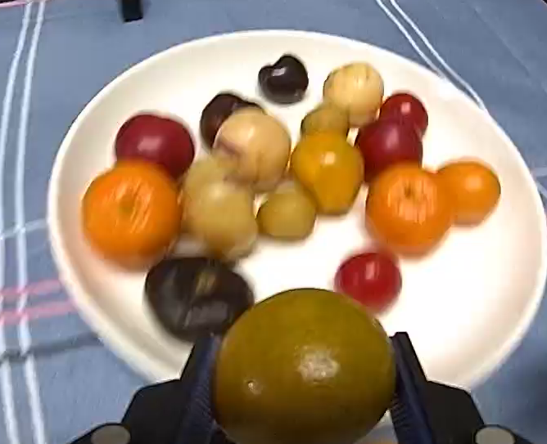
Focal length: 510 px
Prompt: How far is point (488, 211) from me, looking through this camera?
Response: 26 centimetres.

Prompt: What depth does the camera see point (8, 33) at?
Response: 37 centimetres.

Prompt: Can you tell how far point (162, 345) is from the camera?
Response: 20 centimetres.

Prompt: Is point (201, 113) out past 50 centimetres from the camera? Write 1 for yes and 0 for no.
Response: 0

